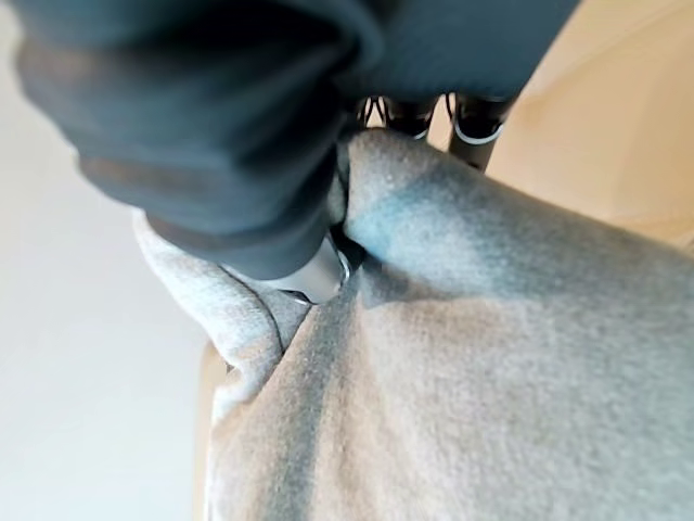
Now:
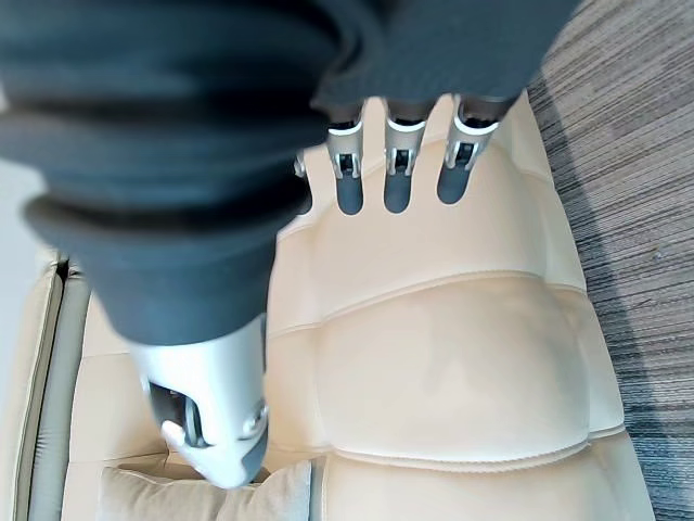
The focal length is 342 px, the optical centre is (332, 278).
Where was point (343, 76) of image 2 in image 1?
on the gripper
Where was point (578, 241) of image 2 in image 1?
out of view
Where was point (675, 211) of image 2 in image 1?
out of view
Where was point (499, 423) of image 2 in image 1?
out of view
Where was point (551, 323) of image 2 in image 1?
out of view
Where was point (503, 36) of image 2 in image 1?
on the gripper
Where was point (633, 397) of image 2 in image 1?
out of view
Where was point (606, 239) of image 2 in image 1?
out of view
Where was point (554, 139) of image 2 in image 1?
out of view
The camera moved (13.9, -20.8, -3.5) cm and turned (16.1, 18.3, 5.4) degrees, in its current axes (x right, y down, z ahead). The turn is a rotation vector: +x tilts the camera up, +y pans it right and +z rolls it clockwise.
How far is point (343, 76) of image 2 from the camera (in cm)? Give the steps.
Match in image 1: it moves with the camera, so can't triangulate
Depth by eye ≈ 6.3 cm
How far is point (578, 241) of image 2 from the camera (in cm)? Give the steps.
Match in image 1: out of view, so can't triangulate
Depth by eye ≈ 62.5 cm
